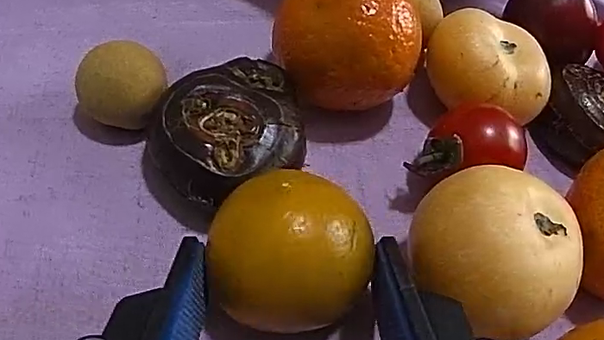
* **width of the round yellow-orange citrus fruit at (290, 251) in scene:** 0.04 metres
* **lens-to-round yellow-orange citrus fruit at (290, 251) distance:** 0.10 metres
